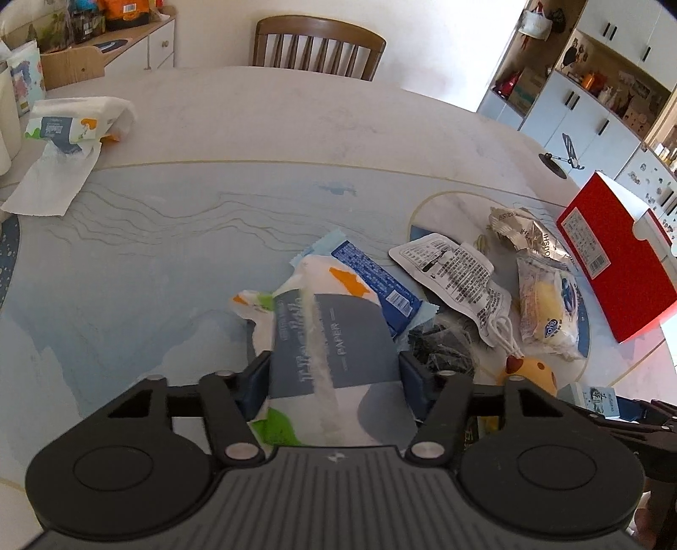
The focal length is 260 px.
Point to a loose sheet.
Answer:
[64, 140]

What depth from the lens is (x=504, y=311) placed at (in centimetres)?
21.0

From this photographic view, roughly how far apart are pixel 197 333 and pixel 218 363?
2.5 cm

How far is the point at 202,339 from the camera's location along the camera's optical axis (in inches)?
6.09

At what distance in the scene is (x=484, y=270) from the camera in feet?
0.744

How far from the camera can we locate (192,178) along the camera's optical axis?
0.214 m

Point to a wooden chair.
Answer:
(320, 28)

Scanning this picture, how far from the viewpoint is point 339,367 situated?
4.33 inches

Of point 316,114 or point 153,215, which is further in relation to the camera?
point 316,114

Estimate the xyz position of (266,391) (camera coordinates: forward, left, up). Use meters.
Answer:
(0.109, 0.030, -0.047)

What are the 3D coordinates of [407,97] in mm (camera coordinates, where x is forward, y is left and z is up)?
(413, -138, 355)

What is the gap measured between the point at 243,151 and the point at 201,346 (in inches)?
7.85

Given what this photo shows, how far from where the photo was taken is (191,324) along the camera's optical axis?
0.157 metres

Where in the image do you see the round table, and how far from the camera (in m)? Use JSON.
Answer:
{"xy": [254, 127], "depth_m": 0.267}

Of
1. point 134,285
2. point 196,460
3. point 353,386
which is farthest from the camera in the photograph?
point 134,285

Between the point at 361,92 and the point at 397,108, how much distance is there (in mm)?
66

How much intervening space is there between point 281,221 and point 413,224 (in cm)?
12.3

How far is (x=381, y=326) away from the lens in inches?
5.17

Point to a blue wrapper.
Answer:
(377, 279)

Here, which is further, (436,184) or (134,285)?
(436,184)

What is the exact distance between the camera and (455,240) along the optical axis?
24.8 cm
